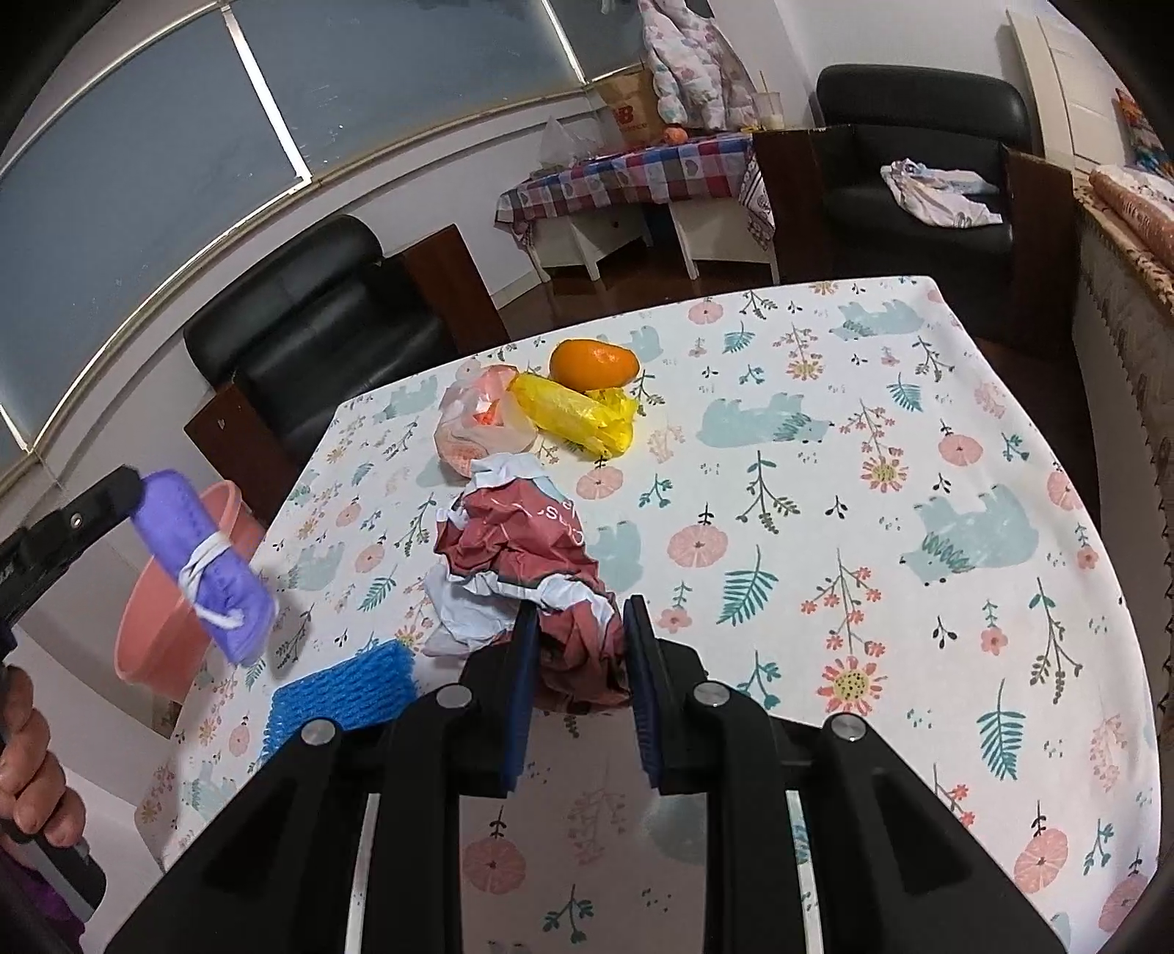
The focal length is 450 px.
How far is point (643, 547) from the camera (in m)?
0.179
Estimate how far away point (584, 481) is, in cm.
21.7
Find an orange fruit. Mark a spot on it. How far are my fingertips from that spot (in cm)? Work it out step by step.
Where the fingertips would meet: pixel (588, 622), depth ≈ 12.9 cm
Orange fruit: pixel (580, 362), depth ≈ 25.4 cm
Ahead = object depth - fingertip depth = 25.4 - 12.9 = 12.5 cm
Right of the fingertips ≈ -0.3 cm
Down from the fingertips ≈ -11.5 cm
Straight-line distance = √(ahead² + right² + down²) = √(12.5² + (-0.3)² + (-11.5)²) = 17.0 cm
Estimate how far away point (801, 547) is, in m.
0.152
